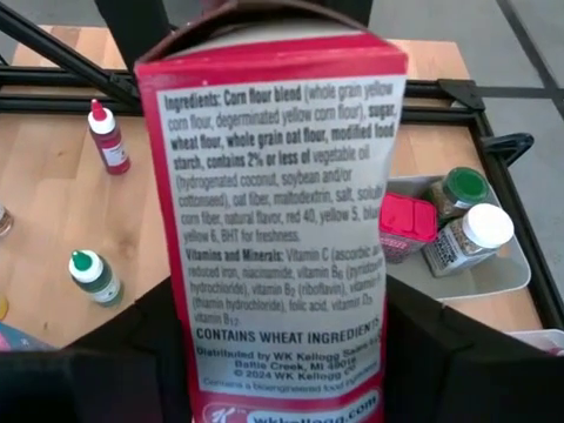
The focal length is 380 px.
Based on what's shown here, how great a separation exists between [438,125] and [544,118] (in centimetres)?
165.7

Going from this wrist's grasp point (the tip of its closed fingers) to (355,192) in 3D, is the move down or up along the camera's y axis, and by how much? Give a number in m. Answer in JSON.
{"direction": "up", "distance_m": 0.021}

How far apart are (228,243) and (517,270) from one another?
445mm

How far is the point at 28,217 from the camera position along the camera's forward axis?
0.442 meters

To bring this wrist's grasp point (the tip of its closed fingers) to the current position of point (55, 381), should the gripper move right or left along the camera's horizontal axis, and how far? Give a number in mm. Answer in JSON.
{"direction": "left", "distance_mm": 20}

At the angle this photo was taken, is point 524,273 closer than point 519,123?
Yes

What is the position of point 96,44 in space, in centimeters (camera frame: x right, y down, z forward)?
(-30.0, -27.2, 58.7)

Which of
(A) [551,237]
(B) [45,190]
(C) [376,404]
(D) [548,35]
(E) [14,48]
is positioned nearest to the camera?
(C) [376,404]

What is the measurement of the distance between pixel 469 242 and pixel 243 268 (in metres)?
0.399

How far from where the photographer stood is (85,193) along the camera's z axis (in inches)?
18.44

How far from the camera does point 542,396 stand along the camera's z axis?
0.046 metres

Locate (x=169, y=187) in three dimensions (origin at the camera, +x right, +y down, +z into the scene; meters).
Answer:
(-0.019, -0.004, 0.062)

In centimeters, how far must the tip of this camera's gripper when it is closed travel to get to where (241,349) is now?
4.2

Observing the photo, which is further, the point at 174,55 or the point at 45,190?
the point at 45,190

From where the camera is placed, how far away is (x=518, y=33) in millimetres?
2190

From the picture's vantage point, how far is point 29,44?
1.359 feet

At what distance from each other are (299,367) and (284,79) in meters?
0.049

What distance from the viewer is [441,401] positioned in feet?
0.211

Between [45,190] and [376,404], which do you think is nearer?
[376,404]

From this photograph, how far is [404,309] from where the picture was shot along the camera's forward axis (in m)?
0.076

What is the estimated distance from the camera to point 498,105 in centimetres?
189.8

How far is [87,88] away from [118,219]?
0.740 ft

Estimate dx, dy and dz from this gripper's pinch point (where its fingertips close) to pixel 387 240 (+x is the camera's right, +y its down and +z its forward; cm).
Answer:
(11.4, 1.4, 32.3)

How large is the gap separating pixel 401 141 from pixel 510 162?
169mm

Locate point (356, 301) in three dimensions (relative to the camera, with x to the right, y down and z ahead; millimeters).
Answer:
(12, 15, 67)

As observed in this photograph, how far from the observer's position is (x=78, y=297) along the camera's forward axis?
1.343ft

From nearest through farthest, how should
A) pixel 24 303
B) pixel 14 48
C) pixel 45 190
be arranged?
1. pixel 24 303
2. pixel 45 190
3. pixel 14 48
